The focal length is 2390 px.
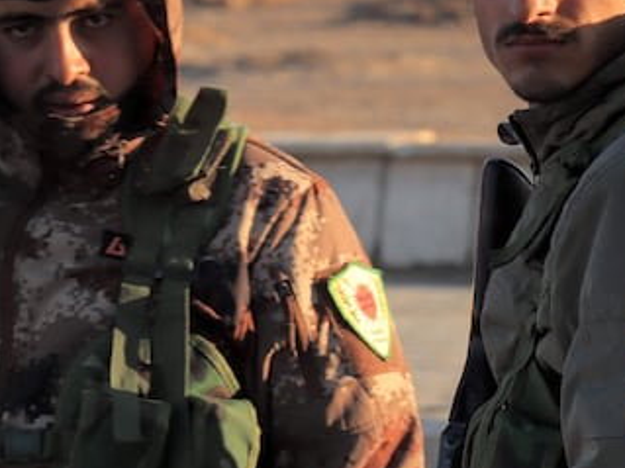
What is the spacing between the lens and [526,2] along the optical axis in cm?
243

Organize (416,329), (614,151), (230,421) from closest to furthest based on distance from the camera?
(614,151) → (230,421) → (416,329)

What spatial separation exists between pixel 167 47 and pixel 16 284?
1.23 ft

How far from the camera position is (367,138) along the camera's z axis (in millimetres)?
11202

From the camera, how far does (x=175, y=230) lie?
288cm

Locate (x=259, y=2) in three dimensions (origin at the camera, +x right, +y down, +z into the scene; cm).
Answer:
(-73, -320, 3308)

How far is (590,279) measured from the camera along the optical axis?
2149mm

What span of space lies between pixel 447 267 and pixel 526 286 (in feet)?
27.6

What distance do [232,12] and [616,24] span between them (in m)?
29.3

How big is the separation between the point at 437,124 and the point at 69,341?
1463cm

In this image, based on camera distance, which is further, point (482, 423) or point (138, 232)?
point (138, 232)

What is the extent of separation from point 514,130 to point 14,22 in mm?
744

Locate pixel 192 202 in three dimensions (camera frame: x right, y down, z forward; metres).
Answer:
(-0.15, -0.04, 2.91)

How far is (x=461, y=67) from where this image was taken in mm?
22827

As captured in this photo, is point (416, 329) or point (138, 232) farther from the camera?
point (416, 329)

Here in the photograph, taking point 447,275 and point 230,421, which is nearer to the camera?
point 230,421

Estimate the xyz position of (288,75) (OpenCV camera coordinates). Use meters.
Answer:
(-0.22, -1.48, 22.30)

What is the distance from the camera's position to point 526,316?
7.74 feet

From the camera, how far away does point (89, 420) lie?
2.78m

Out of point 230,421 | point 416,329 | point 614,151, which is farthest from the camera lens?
point 416,329

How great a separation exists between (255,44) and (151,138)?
2340 cm

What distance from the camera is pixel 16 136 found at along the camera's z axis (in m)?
2.98

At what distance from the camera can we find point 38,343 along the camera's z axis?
2.89 m
